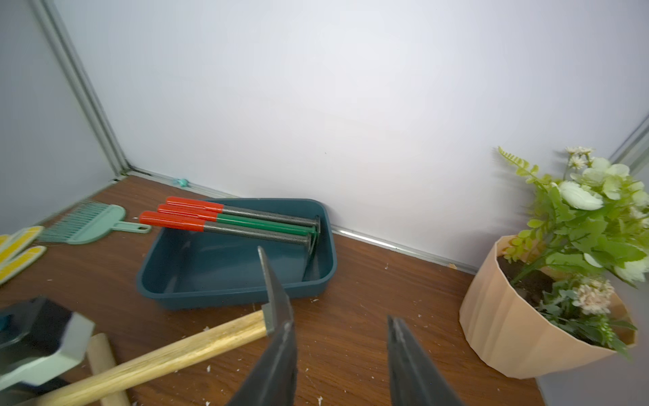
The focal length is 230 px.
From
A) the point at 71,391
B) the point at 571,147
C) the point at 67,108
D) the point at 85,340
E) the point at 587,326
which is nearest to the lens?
the point at 85,340

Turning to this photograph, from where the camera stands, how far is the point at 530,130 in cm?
40.4

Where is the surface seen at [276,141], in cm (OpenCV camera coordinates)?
(-14.5, -14.6, 55.6)

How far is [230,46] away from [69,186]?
56.9 cm

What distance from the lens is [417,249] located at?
62.1 cm

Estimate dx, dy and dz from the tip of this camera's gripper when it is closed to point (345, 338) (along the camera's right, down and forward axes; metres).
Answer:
(0.018, 0.186, 0.337)

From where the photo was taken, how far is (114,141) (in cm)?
67.0

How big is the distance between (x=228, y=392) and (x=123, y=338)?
0.694 feet

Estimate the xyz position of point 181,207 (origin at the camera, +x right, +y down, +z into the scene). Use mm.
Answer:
(-344, 6, 504)

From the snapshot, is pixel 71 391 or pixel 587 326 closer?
pixel 71 391

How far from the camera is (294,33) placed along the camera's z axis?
423 mm

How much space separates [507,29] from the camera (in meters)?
0.34

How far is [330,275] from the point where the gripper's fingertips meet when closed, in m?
0.36

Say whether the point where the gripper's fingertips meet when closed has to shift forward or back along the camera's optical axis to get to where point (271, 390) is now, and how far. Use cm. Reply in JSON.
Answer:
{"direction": "back", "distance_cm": 3.1}

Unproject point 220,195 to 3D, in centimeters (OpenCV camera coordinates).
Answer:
(-35.6, -2.8, 70.3)

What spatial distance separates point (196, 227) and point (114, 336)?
0.21 metres

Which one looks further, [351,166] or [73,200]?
[73,200]

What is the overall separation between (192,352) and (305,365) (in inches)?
8.77

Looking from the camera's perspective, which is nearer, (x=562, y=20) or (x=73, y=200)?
(x=562, y=20)

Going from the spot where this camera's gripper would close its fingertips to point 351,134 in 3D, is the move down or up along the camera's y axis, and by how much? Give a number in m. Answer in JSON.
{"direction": "up", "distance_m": 0.195}

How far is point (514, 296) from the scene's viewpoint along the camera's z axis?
0.34 m

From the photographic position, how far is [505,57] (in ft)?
1.19

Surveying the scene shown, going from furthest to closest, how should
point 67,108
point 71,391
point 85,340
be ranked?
1. point 67,108
2. point 71,391
3. point 85,340

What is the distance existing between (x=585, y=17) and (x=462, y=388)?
0.56m

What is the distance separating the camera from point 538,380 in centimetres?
41.1

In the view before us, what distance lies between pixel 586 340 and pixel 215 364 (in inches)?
22.56

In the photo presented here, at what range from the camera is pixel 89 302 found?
430 millimetres
